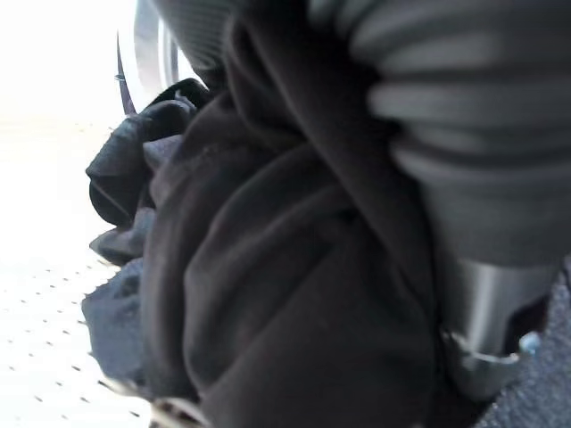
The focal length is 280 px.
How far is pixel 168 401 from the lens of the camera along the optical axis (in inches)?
2.69

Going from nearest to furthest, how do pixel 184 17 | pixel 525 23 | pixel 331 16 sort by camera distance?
pixel 525 23
pixel 331 16
pixel 184 17

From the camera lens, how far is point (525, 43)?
0.042 m

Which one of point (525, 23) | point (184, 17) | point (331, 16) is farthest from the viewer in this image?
point (184, 17)

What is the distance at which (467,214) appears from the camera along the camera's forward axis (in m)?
0.065

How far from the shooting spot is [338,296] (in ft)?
0.240

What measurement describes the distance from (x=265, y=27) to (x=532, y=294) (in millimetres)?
86

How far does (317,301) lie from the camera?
0.073m

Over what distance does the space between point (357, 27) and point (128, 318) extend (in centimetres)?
9.4

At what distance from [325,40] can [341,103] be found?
0.61 inches

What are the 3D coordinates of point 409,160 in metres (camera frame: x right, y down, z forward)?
(0.029, -0.017, 0.068)

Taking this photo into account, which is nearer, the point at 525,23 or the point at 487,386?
the point at 525,23

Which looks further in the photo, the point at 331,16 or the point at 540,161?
the point at 331,16

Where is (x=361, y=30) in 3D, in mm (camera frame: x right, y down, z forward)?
(15, -44, 61)

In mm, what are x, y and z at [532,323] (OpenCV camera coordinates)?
(56, 22, 64)

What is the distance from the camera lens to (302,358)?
7.1 cm

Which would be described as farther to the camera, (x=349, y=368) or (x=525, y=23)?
(x=349, y=368)

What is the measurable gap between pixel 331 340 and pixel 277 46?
7.5cm

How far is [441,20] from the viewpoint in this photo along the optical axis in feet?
0.158

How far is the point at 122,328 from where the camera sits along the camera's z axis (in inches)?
3.06

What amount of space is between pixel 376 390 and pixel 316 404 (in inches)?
0.65

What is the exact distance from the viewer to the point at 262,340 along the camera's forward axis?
0.073m

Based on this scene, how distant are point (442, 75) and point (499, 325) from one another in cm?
5.6
